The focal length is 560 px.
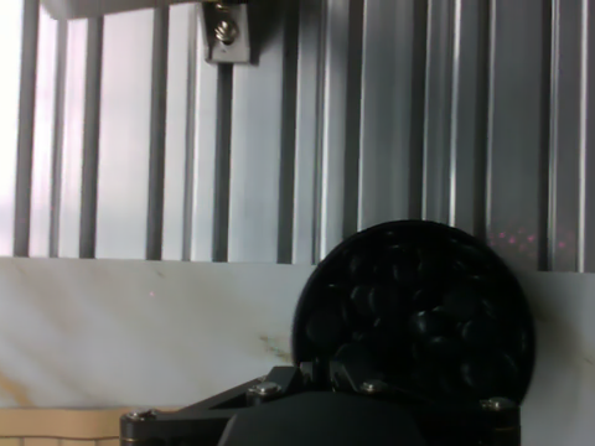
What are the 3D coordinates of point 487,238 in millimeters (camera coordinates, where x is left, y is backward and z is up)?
(-117, -338, -10)

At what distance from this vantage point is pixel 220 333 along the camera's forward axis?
34.4 centimetres

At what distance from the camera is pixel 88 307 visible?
13.67 inches

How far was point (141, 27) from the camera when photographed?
350 mm

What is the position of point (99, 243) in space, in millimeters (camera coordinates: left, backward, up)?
(120, -349, -12)

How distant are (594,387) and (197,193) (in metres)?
0.269

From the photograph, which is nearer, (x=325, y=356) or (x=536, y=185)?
(x=325, y=356)

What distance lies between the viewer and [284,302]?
342mm

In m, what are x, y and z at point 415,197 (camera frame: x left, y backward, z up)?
(-0.073, -0.341, 0.016)

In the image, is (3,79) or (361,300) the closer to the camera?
(361,300)

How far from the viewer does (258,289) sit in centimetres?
34.3

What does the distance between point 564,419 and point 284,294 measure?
18.6cm

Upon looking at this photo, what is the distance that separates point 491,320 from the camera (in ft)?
0.974

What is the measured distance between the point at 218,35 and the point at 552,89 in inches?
8.11

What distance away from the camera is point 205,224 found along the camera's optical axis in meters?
0.347

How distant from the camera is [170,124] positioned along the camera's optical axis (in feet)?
1.143

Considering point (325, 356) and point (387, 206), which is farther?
point (387, 206)

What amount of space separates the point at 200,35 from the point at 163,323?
0.582ft

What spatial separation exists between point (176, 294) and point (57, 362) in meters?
0.081

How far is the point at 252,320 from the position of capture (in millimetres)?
343

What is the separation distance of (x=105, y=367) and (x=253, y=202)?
5.21 inches
